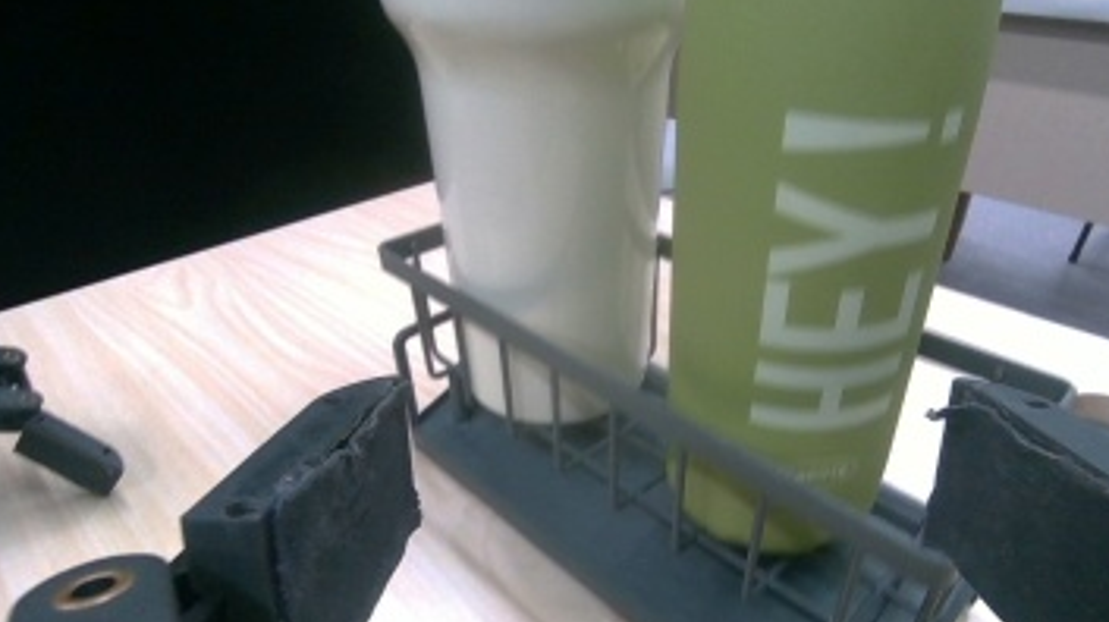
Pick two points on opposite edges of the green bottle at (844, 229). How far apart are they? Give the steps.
Real size: about 6.4 cm
Endpoints: (676, 194), (940, 250)
Apparent size = sqrt((940 - 676)^2 + (250 - 194)^2) = 270 px
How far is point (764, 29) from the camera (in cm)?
13.7
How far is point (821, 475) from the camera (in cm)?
18.7
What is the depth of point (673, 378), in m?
0.204
